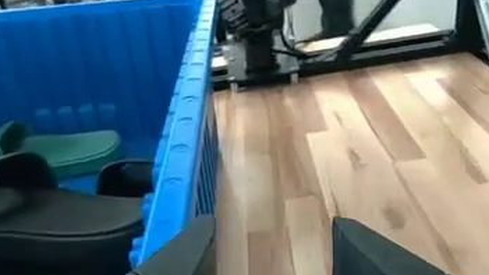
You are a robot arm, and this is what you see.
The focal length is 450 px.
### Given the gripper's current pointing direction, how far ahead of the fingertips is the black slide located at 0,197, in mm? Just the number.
260

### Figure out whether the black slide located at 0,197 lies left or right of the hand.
left

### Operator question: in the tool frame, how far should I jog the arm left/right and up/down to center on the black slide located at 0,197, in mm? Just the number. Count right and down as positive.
-220, 109

